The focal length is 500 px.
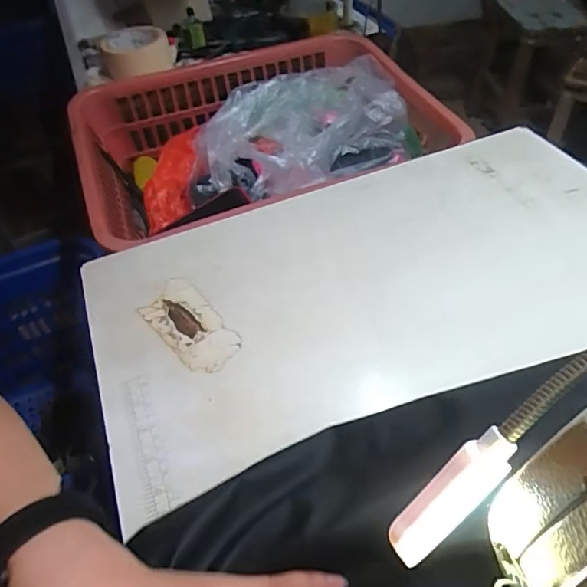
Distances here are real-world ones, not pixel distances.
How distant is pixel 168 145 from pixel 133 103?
0.08 meters

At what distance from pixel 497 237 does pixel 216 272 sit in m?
0.27

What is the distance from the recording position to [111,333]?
1.444 feet

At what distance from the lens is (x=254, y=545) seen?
282 millimetres

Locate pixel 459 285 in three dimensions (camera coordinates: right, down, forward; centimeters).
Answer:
(14.8, -0.7, 44.8)

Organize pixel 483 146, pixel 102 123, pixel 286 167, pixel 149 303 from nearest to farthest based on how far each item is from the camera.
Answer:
pixel 149 303
pixel 483 146
pixel 286 167
pixel 102 123

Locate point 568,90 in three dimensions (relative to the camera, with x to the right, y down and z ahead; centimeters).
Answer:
(73.1, -53.8, 133.1)

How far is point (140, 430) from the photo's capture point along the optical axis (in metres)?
0.37

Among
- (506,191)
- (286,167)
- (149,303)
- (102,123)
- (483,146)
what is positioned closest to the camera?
(149,303)

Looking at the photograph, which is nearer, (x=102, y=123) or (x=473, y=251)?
(x=473, y=251)

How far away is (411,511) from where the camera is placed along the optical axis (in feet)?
0.54

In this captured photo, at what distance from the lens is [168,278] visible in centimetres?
48.4

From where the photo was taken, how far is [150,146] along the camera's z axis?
2.695ft

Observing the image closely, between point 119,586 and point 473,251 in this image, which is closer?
point 119,586

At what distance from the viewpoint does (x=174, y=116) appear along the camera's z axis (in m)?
0.81

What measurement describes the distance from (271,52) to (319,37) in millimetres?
86

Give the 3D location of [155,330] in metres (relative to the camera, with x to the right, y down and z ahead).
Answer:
(-0.122, 0.033, 0.441)

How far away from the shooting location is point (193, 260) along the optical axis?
0.50m

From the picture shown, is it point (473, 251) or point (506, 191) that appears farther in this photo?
point (506, 191)

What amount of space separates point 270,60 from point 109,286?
1.717 feet

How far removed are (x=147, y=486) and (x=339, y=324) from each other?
194 millimetres

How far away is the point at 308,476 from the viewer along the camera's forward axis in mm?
312

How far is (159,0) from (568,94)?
3.493 feet
